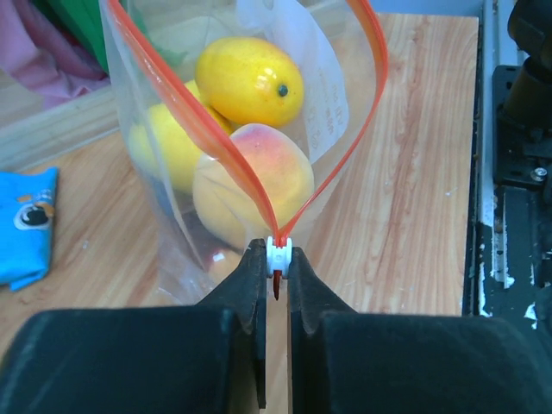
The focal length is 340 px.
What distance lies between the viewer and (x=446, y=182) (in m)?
0.341

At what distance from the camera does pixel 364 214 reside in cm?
32.8

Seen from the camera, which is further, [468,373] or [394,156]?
[394,156]

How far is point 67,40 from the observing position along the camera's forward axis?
42.3 centimetres

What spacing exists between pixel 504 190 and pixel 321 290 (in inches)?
12.49

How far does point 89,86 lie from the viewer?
429 mm

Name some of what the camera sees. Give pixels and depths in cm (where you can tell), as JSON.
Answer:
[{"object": "red-orange zipper", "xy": [185, 107]}, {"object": "yellow mango", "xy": [251, 79], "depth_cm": 21.2}]

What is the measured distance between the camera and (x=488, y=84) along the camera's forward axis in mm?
424

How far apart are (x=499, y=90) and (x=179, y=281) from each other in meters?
0.427

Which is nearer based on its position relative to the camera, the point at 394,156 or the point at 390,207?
the point at 390,207

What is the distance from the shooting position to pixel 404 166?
35.8cm

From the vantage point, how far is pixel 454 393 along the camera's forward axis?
0.097 feet

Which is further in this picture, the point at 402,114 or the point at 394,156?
the point at 402,114

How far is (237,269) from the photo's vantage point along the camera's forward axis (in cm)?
10.8

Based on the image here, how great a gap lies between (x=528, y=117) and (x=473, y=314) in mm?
220

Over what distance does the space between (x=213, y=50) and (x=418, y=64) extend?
0.350 metres

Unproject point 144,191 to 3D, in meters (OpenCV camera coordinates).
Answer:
(-0.153, -0.020, 0.375)

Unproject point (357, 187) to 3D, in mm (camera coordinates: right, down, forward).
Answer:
(79, -23, 349)
